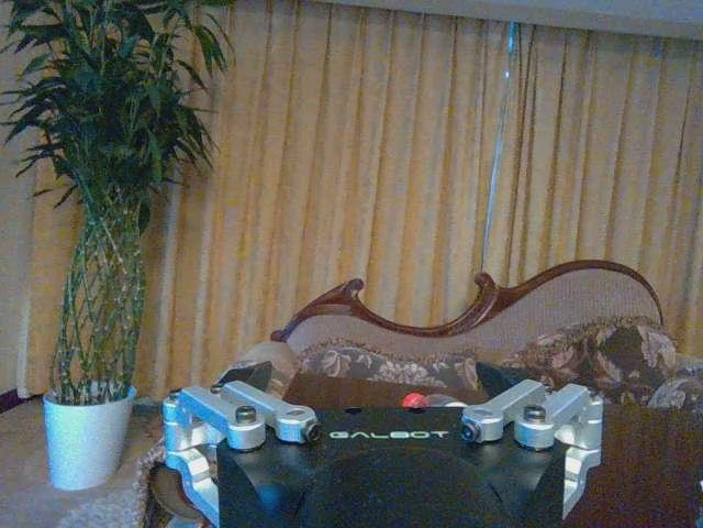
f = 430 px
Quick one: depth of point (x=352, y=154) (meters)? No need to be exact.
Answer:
2.34m.
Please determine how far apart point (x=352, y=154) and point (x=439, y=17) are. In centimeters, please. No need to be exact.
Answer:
88cm.
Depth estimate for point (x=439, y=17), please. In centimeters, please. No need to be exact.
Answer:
232cm.
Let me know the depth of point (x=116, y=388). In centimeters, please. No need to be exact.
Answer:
177cm.
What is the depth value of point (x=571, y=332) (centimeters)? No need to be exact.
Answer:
164cm.
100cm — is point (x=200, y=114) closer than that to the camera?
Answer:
No.
